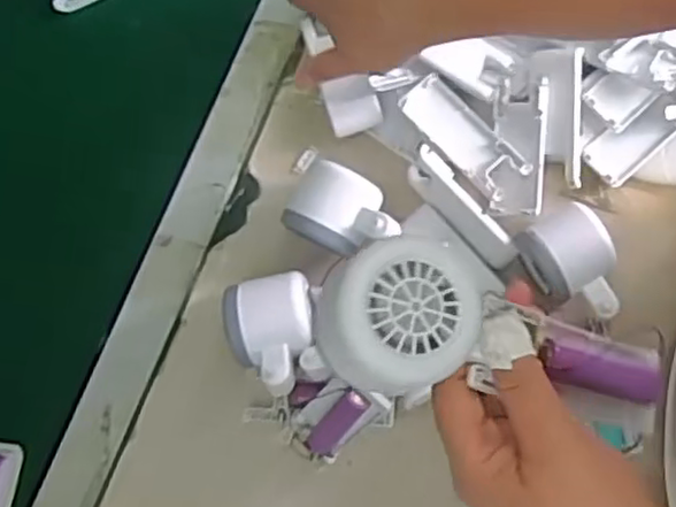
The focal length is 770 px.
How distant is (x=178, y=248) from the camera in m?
0.60

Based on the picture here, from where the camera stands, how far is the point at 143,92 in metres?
0.63

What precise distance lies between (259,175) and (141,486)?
230 millimetres

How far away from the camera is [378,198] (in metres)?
0.54

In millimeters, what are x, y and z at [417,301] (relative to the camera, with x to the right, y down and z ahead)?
(31, 18, 292)

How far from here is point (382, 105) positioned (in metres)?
0.57

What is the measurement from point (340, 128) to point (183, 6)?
178 millimetres

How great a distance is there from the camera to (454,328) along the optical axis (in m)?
0.29

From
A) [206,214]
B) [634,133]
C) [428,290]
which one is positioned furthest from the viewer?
[206,214]

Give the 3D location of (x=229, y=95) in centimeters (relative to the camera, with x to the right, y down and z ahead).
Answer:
(-8.3, -12.5, 61.5)

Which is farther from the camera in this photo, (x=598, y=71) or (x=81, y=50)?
(x=81, y=50)

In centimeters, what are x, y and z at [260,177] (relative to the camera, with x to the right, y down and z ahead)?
(-5.7, -5.9, 60.0)

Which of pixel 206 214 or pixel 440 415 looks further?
pixel 206 214

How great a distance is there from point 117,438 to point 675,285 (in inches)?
16.11

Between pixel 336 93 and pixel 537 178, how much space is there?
0.16 meters

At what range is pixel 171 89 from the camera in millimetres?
629

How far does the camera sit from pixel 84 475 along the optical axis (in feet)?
1.89

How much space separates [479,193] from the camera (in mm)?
544

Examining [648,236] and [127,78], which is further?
[127,78]

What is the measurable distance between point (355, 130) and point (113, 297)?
21.4 centimetres

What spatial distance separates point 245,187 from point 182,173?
0.167 ft

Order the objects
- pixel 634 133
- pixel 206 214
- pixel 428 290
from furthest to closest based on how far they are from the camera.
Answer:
1. pixel 206 214
2. pixel 634 133
3. pixel 428 290

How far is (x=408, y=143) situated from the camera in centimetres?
56.9
